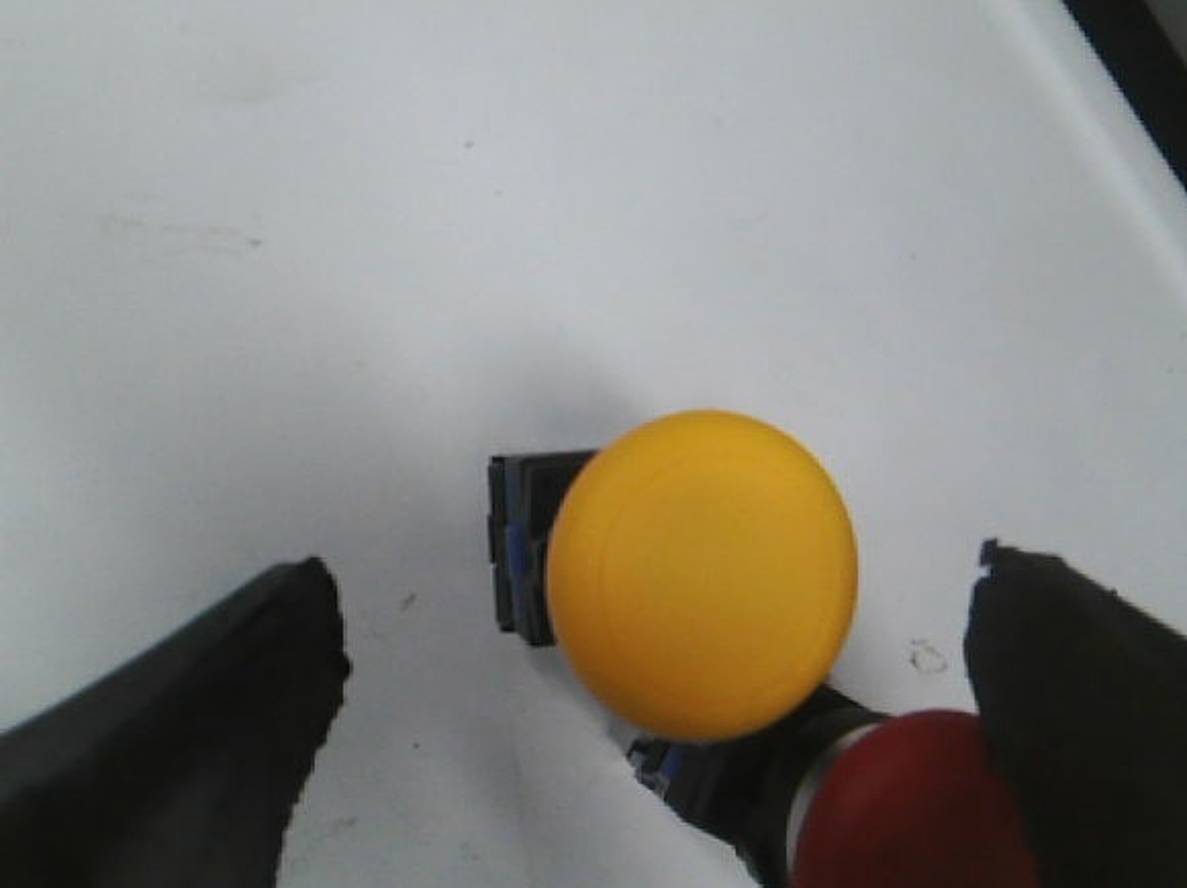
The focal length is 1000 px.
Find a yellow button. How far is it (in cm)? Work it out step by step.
Position in the image: (701, 586)
Edges: (702, 413), (702, 740)
Span in the image = 740 - 413 = 327 px
Actual span ~ 3.8 cm
Depth = focal length * actual span / span in the image = 1000 * 3.8 / 327 = 11.6 cm
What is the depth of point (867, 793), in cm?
12.1
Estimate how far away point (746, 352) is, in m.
0.200
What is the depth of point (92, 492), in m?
0.166
